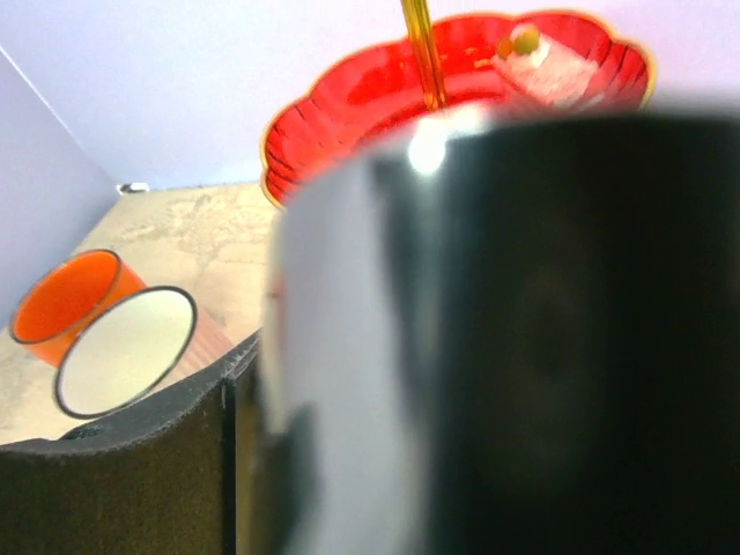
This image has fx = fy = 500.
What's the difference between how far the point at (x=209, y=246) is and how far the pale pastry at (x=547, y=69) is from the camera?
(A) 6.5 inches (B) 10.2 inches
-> (B) 10.2 inches
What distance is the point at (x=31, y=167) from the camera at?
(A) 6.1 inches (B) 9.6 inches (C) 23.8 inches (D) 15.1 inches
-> (C) 23.8 inches
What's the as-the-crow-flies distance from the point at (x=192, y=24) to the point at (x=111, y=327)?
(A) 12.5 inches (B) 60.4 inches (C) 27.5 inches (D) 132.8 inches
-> (A) 12.5 inches
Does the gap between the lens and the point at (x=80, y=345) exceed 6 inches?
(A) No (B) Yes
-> (B) Yes
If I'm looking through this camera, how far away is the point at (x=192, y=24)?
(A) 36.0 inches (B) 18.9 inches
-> (B) 18.9 inches
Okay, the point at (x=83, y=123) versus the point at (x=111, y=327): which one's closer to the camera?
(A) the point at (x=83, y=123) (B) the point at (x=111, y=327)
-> (B) the point at (x=111, y=327)
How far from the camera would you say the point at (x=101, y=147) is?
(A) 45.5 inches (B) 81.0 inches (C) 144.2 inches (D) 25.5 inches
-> (D) 25.5 inches
